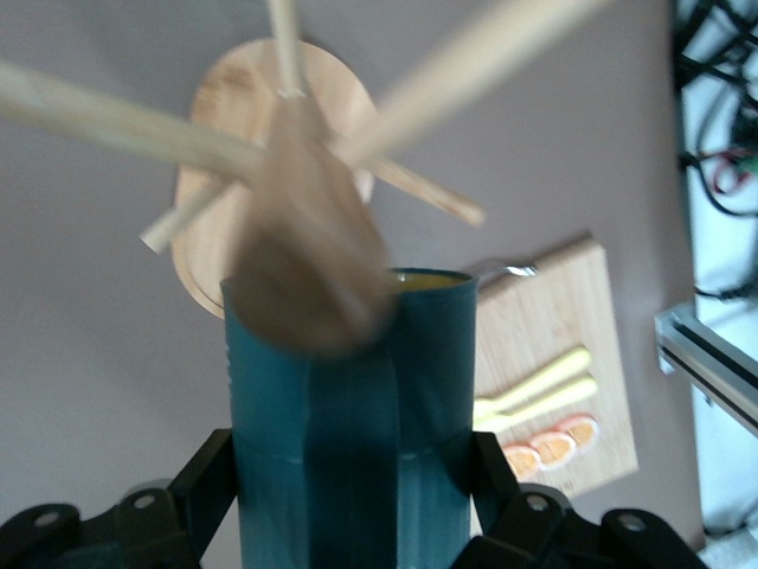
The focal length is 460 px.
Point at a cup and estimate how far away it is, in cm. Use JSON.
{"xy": [357, 451], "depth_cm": 9.8}
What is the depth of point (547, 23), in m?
0.320
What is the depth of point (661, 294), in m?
0.455
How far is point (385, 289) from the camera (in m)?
0.105
